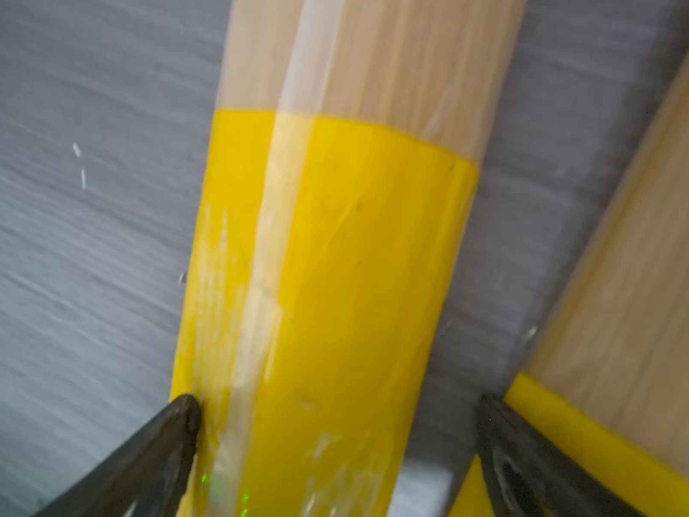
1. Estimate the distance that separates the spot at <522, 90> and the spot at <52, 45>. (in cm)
Approximately 17.4 cm.
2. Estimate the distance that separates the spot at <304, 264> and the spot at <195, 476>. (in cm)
Approximately 6.7 cm.
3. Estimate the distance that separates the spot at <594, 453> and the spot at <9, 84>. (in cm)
Approximately 23.3 cm.
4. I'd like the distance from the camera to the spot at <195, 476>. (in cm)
Approximately 8.2 cm.
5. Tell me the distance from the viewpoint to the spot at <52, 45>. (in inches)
Approximately 4.2 in.
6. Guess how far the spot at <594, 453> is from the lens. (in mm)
Approximately 78 mm.
